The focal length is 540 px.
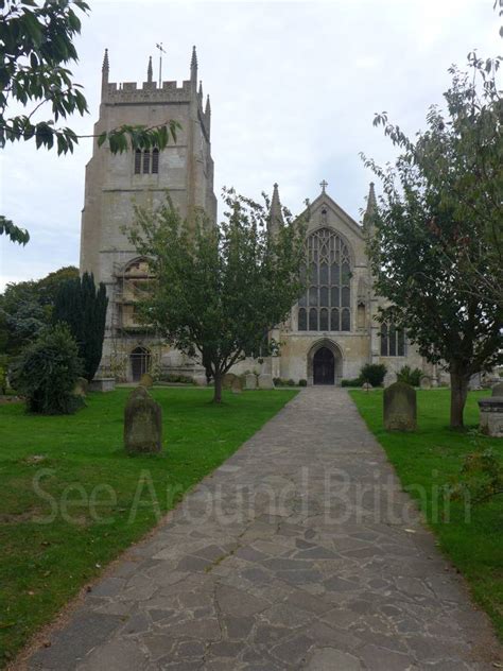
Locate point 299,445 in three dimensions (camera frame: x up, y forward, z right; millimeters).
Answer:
(-2343, 11469, 1030)

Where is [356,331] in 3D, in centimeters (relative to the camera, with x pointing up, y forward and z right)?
(30, 4350, 846)

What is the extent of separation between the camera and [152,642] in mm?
3463

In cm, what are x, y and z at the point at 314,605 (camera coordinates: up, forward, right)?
(-201, 400, 47)

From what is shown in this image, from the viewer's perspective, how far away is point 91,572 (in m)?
4.62

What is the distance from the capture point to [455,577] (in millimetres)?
4621

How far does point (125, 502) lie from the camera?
6.72 meters

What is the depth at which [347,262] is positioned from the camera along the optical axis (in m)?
45.1

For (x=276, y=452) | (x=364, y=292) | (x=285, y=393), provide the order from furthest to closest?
(x=364, y=292) → (x=285, y=393) → (x=276, y=452)

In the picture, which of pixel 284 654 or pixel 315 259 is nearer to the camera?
pixel 284 654

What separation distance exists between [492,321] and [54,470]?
36.2ft

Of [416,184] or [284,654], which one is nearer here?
[284,654]

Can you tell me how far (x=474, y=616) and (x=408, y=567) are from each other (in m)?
0.93

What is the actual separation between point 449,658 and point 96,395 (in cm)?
2321

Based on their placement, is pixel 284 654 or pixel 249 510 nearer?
pixel 284 654

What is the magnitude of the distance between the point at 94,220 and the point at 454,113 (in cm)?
3802

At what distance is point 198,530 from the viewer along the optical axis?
5777 mm

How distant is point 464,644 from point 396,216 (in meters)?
11.9

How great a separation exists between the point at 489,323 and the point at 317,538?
10.5 metres

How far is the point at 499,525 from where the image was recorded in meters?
5.94

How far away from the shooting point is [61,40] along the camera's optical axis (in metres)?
4.16

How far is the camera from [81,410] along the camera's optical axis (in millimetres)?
18750

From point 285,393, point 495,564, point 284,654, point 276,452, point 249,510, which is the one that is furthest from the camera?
point 285,393
